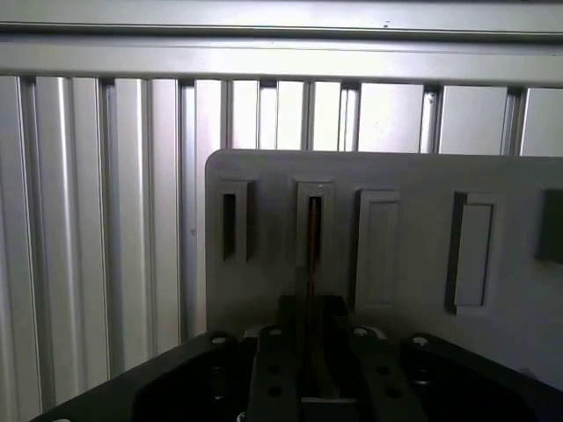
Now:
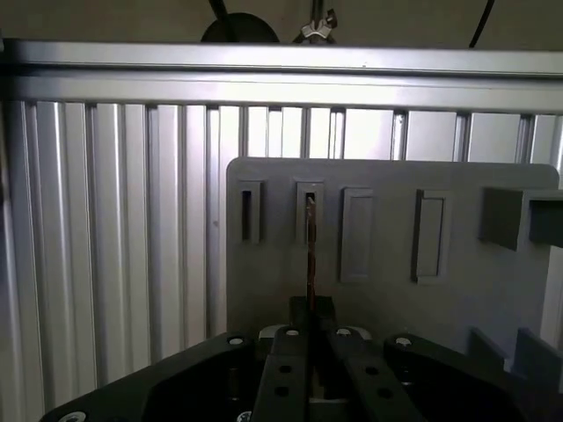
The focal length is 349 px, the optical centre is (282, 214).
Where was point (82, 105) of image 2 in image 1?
[16, 78]
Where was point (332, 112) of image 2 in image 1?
[342, 88]
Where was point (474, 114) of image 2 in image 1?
[530, 90]
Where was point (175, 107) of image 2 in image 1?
[138, 81]
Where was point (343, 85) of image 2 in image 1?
[358, 52]
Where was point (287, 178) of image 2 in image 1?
[284, 176]
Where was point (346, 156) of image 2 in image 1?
[361, 146]
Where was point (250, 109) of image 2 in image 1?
[235, 83]
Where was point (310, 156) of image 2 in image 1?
[315, 144]
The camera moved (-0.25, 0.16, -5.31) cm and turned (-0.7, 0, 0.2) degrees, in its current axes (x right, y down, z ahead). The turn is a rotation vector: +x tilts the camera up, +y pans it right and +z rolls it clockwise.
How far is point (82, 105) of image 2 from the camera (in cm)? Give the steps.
In image 1: (16, 78)
Lens distortion: small
Without the rotation = (16, 78) rotated by (0.7, 0, -0.2) degrees = (14, 74)
Disparity in x = 14 - 82 = -68 px
Pixels from centre = 14 - 282 = -268 px
Depth = (focal length · move right - pixels from centre · move ahead) / disparity = (349 · (-0.25) - (-268) · (-5.31)) / (-68) = (-87.25 - 1423.08) / (-68) = -1510.33 / (-68) = 22.2 cm
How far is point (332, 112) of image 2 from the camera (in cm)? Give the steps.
In image 1: (342, 88)
Lens distortion: small
Without the rotation = (342, 88) rotated by (0.7, 0, -0.2) degrees = (342, 83)
Disparity in y = 83 - 112 = -29 px
Pixels from centre = 83 - 214 = -131 px
Depth = (focal length · move down - pixels from centre · move ahead) / disparity = (349 · 0.16 - (-131) · (-5.31)) / (-29) = (55.84 - 695.61) / (-29) = -639.77 / (-29) = 22.1 cm
